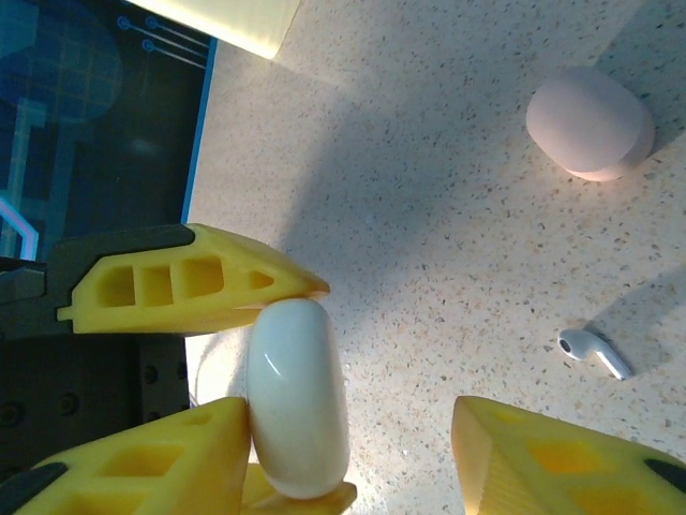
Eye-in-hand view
(1) The pink case seen at (590,122) — real length? I need it in inches. No need to be exact.
Solution: Roughly 2 inches.
(2) Next, the distance between the white earbud seen at (582,342) and the white charging case seen at (298,397). I need it in inches. No need to be exact.
Solution: Roughly 6 inches.
(3) Estimate the camera's range to the pink case seen at (590,122). I need it in inches. No need to be exact.
Solution: Roughly 7 inches.
(4) Estimate the camera's range to the white charging case seen at (298,397). I need it in inches. No need to be exact.
Solution: Roughly 3 inches.
